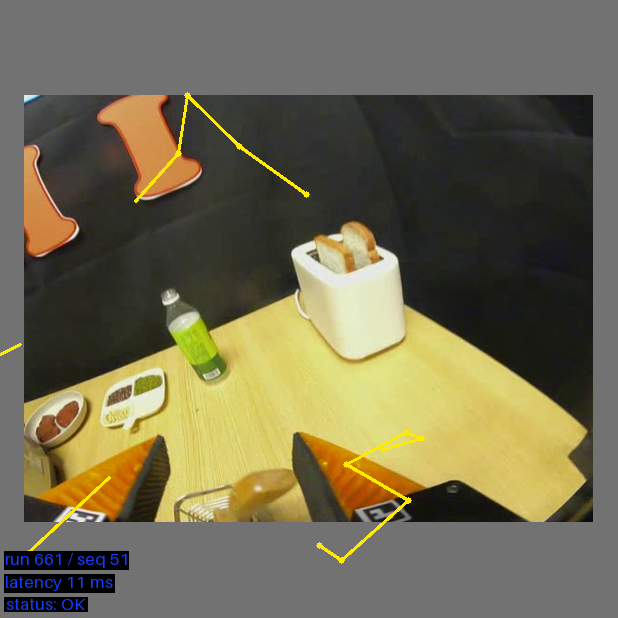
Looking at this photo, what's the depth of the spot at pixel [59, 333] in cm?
around 58.3 cm
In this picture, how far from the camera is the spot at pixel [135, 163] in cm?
around 51.6 cm
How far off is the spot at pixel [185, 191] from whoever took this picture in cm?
around 59.6 cm
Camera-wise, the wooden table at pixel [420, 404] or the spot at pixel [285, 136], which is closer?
the wooden table at pixel [420, 404]
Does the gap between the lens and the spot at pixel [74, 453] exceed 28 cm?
yes
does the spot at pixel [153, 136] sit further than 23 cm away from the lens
yes
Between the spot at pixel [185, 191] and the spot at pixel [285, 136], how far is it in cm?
around 29.2 cm
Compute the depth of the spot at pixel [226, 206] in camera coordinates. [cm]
around 65.0 cm
